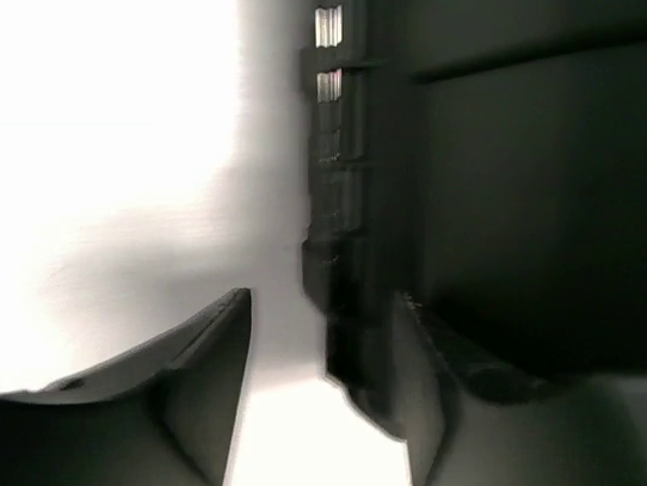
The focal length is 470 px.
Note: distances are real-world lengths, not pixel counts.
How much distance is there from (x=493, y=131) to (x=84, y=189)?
19.4 centimetres

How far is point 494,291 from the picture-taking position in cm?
11.4

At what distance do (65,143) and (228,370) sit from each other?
15.9cm

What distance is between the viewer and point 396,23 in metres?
0.14

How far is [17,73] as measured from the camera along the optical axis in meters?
0.21

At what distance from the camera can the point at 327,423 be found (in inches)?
12.46

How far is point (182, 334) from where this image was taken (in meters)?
0.10

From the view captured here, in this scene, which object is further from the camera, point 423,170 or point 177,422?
point 423,170

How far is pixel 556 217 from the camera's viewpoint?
9.8 centimetres

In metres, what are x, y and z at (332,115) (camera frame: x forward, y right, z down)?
(0.165, 0.003, -0.045)

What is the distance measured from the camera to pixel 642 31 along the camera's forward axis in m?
0.08

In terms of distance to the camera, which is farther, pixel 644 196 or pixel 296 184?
pixel 296 184

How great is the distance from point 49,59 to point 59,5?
2.3cm

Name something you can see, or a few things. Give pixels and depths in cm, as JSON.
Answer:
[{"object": "closed black plastic toolbox", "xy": [536, 197], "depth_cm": 10.3}]

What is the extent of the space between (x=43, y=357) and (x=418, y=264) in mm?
204

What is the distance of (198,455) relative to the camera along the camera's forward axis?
0.315 ft

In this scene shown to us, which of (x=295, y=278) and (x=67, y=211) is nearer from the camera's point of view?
(x=67, y=211)

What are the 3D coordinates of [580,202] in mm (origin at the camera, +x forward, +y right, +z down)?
(94, 53, -8)
